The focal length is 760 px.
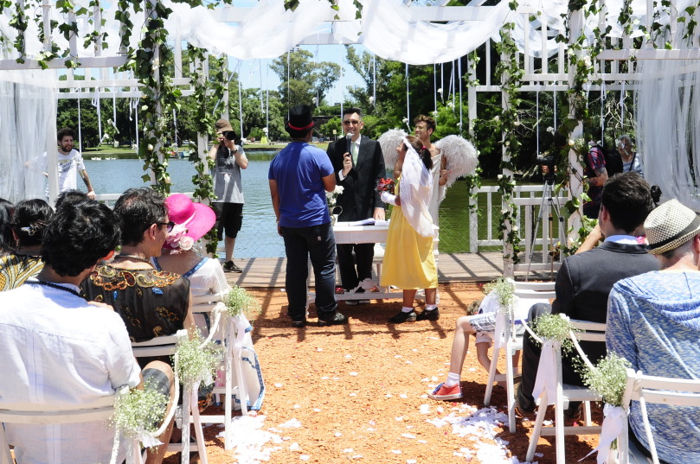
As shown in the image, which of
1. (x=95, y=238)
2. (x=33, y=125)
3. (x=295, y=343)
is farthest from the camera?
(x=33, y=125)

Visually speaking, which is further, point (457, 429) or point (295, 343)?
point (295, 343)

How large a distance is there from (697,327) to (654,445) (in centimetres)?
43

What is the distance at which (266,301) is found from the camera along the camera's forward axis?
746 centimetres

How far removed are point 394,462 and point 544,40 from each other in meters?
5.59

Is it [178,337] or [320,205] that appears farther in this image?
[320,205]

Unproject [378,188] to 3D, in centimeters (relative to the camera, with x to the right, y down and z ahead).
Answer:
(26, -40, 692)

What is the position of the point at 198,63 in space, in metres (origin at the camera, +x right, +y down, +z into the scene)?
(-1.70, -1.90, 8.54)

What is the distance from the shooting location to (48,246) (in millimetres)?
2596

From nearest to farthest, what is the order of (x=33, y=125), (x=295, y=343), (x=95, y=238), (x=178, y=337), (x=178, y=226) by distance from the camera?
(x=95, y=238) < (x=178, y=337) < (x=178, y=226) < (x=295, y=343) < (x=33, y=125)

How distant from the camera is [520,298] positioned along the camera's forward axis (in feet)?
13.8

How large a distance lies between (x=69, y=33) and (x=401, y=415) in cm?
420

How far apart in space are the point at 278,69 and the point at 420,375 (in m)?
16.3

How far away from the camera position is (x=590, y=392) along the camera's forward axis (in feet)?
10.9

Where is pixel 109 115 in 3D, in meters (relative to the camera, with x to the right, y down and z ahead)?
(-4.00, -1.95, 12.77)

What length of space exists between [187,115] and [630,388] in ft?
25.7

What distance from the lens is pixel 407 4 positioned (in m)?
7.03

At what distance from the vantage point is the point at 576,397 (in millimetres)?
3412

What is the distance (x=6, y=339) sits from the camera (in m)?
2.49

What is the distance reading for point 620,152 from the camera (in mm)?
8228

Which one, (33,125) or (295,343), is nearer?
(295,343)

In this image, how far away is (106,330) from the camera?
8.42 ft

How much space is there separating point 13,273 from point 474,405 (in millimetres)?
2612
